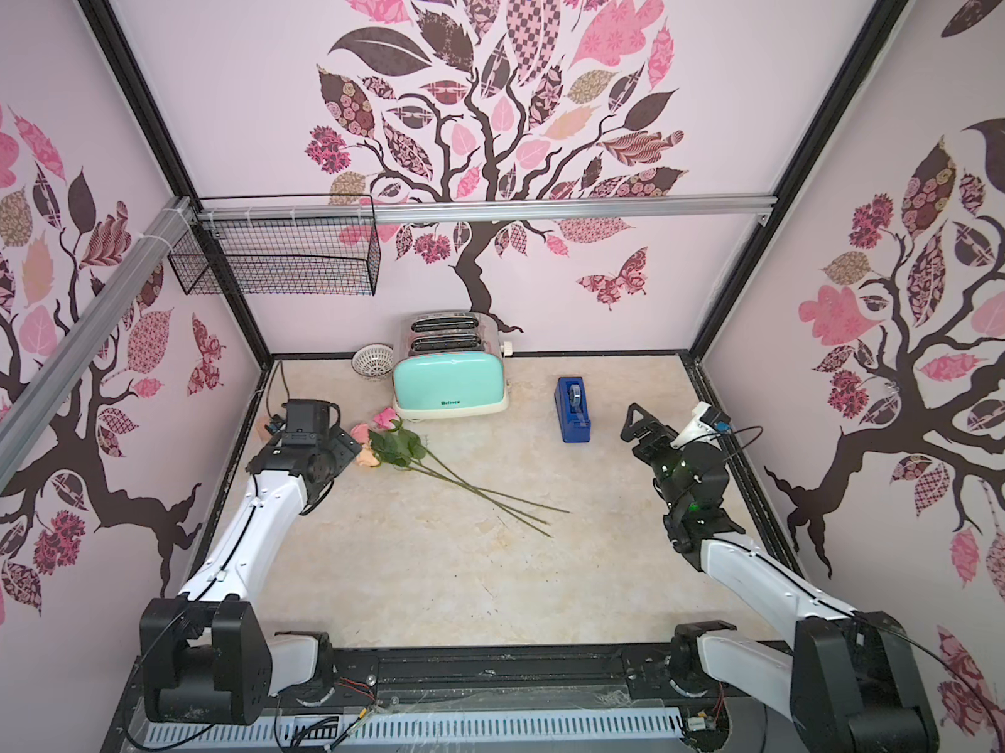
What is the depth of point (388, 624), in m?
0.814
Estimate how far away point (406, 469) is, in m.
0.994
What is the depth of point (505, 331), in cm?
122.8
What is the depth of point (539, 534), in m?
0.913
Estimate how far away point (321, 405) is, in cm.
67.9
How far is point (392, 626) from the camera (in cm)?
81.2
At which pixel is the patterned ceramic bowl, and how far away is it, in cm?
(372, 360), 119.0 cm
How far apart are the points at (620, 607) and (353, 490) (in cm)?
57.4
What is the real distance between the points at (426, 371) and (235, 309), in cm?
50.5
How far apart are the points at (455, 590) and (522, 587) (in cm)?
12.6
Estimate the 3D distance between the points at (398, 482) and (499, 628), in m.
0.353
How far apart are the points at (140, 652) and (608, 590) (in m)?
0.720
